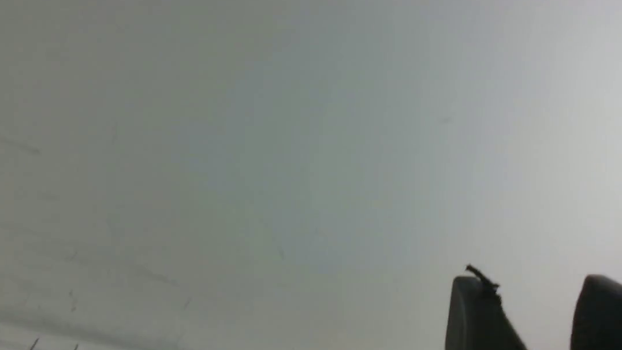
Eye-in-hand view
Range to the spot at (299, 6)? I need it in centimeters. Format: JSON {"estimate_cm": 62.0}
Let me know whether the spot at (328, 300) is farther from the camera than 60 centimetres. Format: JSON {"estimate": true}
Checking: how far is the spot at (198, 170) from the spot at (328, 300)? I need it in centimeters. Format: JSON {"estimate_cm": 26.5}
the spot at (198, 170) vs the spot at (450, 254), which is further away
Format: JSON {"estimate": "spot at (450, 254)"}
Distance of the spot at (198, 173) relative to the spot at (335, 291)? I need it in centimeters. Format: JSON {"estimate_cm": 25.9}
